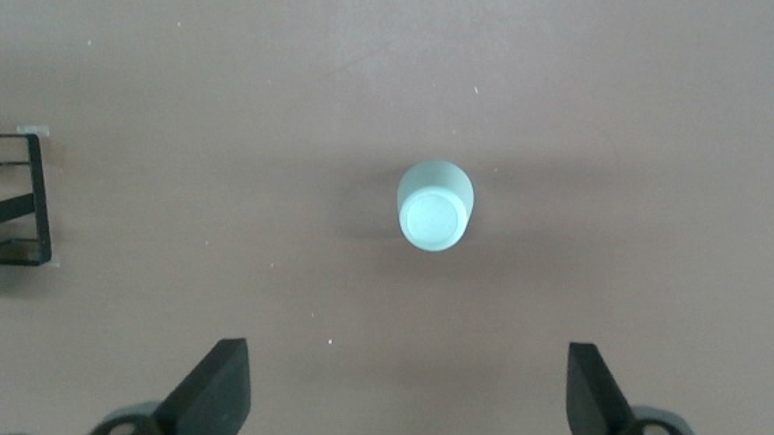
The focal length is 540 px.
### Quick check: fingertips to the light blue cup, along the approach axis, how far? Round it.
29cm

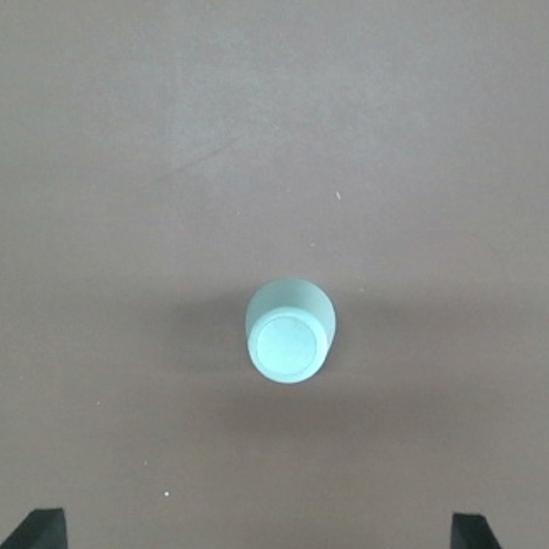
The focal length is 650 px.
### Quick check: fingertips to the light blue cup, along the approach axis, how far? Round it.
30cm

